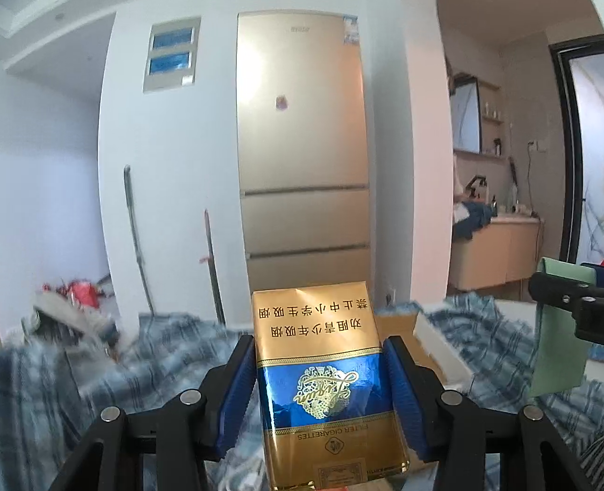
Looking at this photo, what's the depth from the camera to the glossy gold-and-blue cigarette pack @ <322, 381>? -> 9.9 centimeters.
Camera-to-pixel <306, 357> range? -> 10.4 centimeters.
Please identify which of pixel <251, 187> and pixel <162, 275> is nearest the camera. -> Pixel <251, 187>.
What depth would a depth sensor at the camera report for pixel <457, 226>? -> 136.1 centimeters.
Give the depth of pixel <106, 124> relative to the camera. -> 136.9 centimeters.
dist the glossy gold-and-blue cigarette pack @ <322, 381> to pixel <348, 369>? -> 1.1 centimeters.
